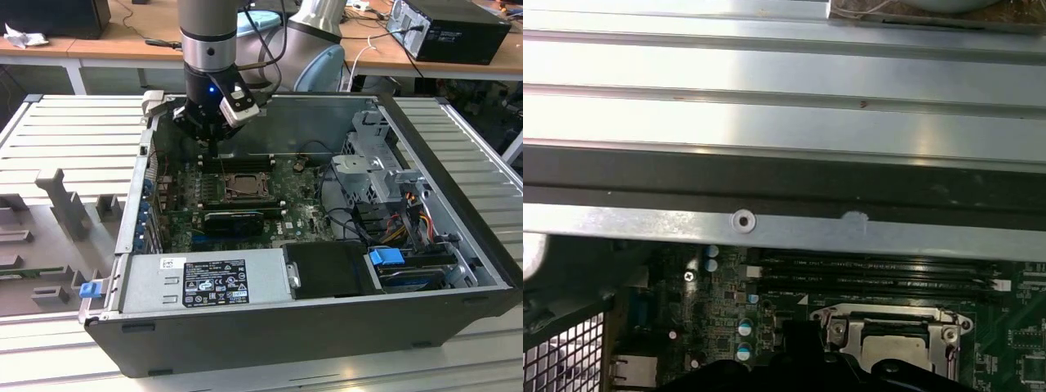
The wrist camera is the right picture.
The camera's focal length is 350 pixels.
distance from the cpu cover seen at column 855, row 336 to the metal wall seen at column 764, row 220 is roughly 17cm
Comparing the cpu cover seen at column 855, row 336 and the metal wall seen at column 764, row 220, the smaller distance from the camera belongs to the metal wall.
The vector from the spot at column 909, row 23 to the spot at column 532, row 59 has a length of 27cm.
